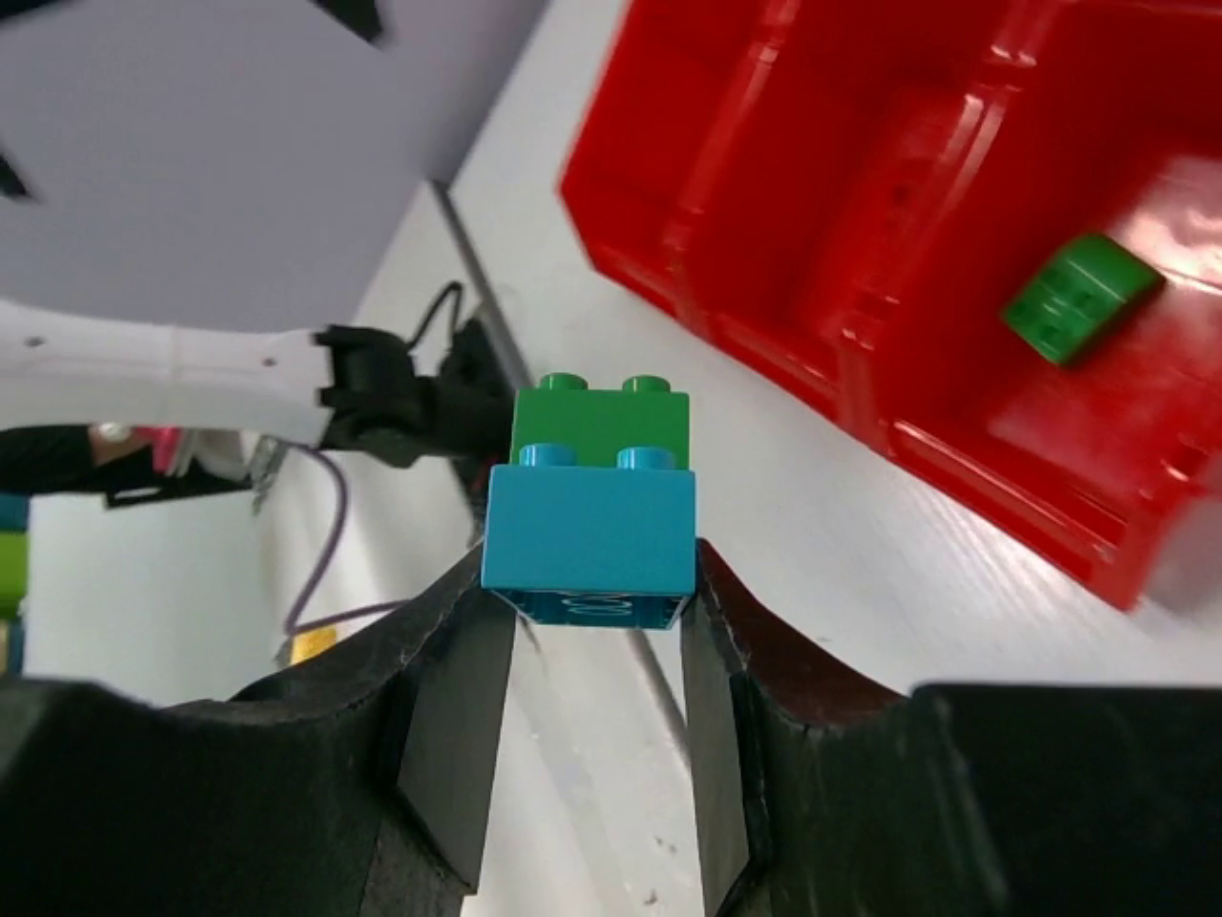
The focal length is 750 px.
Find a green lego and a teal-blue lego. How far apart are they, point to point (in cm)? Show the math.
Green lego: pixel (604, 417), depth ~ 13.2 cm
Teal-blue lego: pixel (589, 535), depth ~ 11.2 cm
Gap across the image ~ 1.9 cm
Depth gap = 13.2 - 11.2 = 2.0 cm
Straight-line distance = sqrt(gap across the image**2 + depth gap**2) = sqrt(1.9**2 + 2.0**2) = 2.8 cm
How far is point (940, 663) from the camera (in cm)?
32.7
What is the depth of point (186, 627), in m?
2.237
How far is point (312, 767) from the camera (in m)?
0.054
